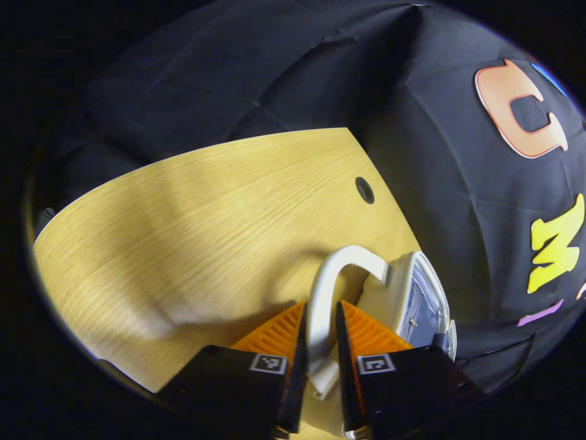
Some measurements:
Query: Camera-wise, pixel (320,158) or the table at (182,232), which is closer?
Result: The table at (182,232)
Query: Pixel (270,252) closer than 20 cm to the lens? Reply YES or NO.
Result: YES
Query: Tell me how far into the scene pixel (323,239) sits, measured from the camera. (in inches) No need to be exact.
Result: About 7 in
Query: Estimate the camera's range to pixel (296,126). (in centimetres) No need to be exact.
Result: About 39 cm
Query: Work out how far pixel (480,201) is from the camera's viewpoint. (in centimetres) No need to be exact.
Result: About 25 cm
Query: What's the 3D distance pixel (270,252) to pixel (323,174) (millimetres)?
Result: About 126 mm
